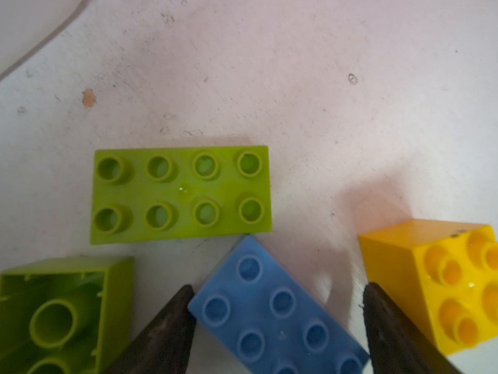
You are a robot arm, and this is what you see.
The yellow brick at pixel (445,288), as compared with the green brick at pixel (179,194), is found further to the right in the image.
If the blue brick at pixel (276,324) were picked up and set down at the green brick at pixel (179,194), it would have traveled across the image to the left.
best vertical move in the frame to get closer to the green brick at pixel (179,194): up
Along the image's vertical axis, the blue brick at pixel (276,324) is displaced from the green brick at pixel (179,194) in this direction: down.
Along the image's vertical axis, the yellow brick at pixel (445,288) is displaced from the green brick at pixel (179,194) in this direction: down.
